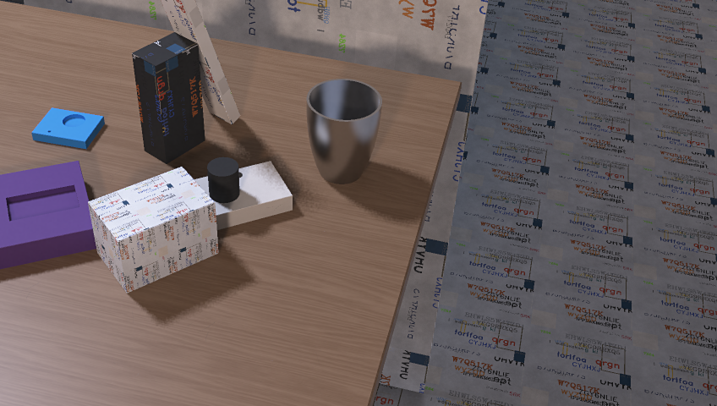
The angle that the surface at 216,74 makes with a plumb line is 1°.
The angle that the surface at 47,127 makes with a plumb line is 90°.
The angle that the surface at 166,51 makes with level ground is 0°.
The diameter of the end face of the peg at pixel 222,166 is 1.4in.
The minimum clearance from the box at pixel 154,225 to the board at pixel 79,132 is 7.3in.
